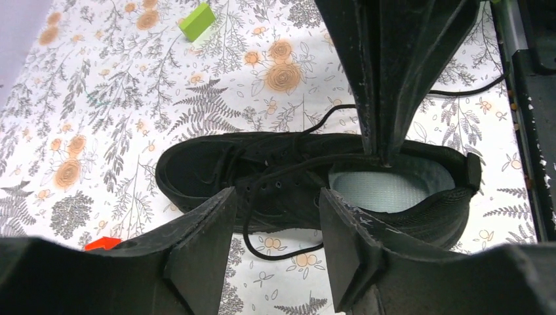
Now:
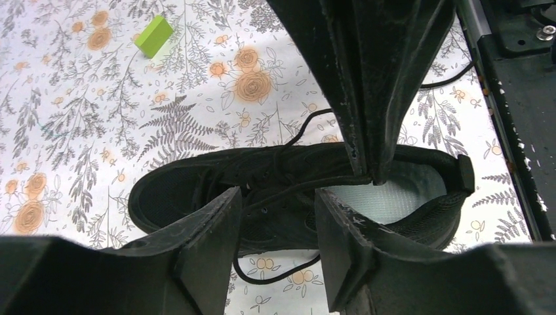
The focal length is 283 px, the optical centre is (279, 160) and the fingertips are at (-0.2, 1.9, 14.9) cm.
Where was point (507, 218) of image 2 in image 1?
[517, 232]
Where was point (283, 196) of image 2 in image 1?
[297, 173]
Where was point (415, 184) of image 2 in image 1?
[426, 183]
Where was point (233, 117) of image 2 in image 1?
[261, 104]
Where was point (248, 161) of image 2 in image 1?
[269, 141]
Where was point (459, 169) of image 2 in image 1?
[467, 167]
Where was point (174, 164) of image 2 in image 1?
[201, 139]
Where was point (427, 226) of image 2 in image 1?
[430, 217]
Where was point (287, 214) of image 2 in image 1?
[299, 191]
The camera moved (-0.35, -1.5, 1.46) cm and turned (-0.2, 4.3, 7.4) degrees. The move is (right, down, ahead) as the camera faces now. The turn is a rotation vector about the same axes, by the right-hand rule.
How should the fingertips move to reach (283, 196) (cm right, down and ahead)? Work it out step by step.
In image 1: (297, 173)
Lens distortion: small
Corrected for the turn = (297, 173) rotated by (0.2, -4.3, -7.4) degrees = (277, 171)
Parallax in y = 171 - 196 = -25 px
Pixels from centre = 171 - 160 = 11 px
Depth = (focal length * move down - pixels from centre * move ahead) / parallax = (283 * (-1.5) - 11 * 1.46) / (-25) = (-424.5 - 16.06) / (-25) = -440.56 / (-25) = 17.6 cm
Right of the camera = (x - centre x) * depth / focal length = (283 - 279) * 17.6 / 283 = 0.2 cm
Down from the camera = (y - centre y) * depth / focal length = (196 - 160) * 17.6 / 283 = 2.2 cm
Offset = (right, down, depth) - fingertips = (0.2, 2.2, 17.6) - (-0.2, 1.9, 14.9) = (0.4, 0.3, 2.7) cm
Between the fingers? no
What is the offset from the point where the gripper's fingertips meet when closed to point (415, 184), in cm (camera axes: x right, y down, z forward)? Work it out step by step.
In image 1: (426, 183)
Lens distortion: small
Corrected for the turn = (426, 183) rotated by (0.2, -4.3, -7.4) degrees = (402, 164)
Parallax in y = 164 - 184 = -20 px
Pixels from centre = 164 - 160 = 4 px
Depth = (focal length * move down - pixels from centre * move ahead) / parallax = (283 * (-1.5) - 4 * 1.46) / (-20) = (-424.5 - 5.84) / (-20) = -430.34 / (-20) = 21.5 cm
Right of the camera = (x - centre x) * depth / focal length = (415 - 279) * 21.5 / 283 = 10.3 cm
Down from the camera = (y - centre y) * depth / focal length = (184 - 160) * 21.5 / 283 = 1.8 cm
Offset = (right, down, depth) - fingertips = (10.3, 1.8, 21.5) - (-0.2, 1.9, 14.9) = (10.5, -0.1, 6.6) cm
Between the fingers? no
